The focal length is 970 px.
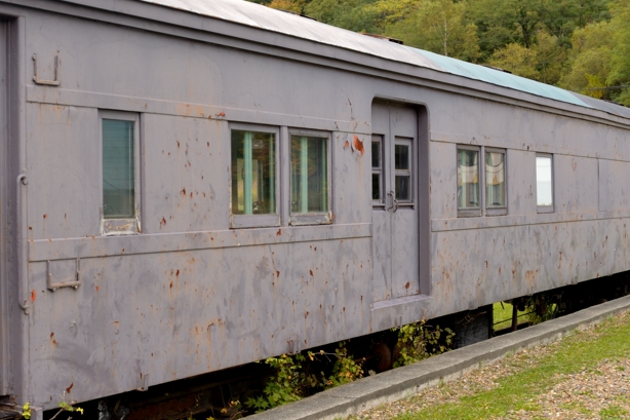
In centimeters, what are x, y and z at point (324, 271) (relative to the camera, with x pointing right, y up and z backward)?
(8, -53, -846)

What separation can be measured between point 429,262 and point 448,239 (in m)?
0.54

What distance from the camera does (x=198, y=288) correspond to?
6.84m

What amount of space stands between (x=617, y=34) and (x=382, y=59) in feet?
203

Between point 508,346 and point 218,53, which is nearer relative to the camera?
point 218,53

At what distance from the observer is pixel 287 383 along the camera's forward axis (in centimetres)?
846

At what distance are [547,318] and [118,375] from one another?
34.1ft

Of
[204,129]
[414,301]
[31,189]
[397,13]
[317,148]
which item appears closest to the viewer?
[31,189]

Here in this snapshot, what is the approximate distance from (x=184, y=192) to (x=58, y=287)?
141 cm

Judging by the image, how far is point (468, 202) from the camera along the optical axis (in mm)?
11495

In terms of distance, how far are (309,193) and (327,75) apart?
1085 mm

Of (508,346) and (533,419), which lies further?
(508,346)

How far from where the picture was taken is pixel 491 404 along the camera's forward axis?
27.7 ft

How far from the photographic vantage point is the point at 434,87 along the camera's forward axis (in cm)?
1067

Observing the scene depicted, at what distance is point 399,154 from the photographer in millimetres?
10326

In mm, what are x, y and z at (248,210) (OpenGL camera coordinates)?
(-510, 0, -7480)

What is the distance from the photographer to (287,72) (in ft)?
26.3

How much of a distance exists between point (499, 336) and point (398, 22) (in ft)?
217

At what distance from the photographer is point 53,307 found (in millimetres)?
5550

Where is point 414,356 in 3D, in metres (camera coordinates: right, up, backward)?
(1.03, -1.55, -10.53)

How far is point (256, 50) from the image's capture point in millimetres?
7518

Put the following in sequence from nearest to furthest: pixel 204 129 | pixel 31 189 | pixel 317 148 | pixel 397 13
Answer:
pixel 31 189 → pixel 204 129 → pixel 317 148 → pixel 397 13

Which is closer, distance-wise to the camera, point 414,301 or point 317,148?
point 317,148
